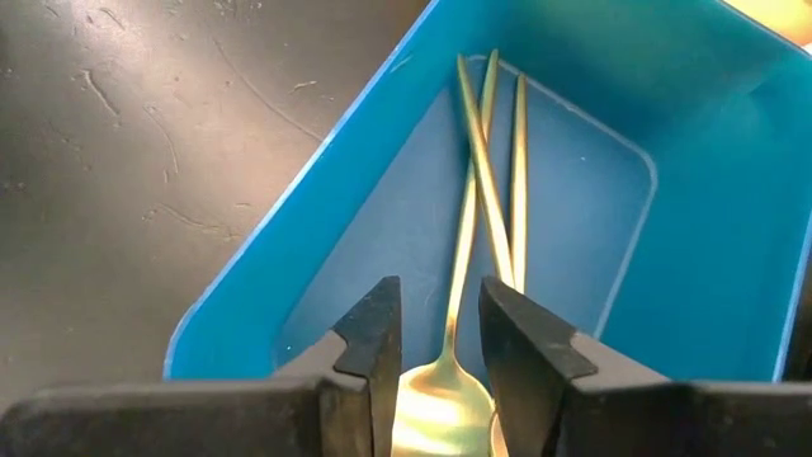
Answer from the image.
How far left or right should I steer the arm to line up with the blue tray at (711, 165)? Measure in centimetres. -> For the blue tray at (711, 165): 11.7 cm right.
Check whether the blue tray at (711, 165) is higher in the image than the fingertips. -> Yes.
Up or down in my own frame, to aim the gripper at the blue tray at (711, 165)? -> You'd move up.
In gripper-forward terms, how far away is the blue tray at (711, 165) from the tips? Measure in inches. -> Approx. 2.9 in.
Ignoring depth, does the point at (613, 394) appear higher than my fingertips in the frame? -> No.
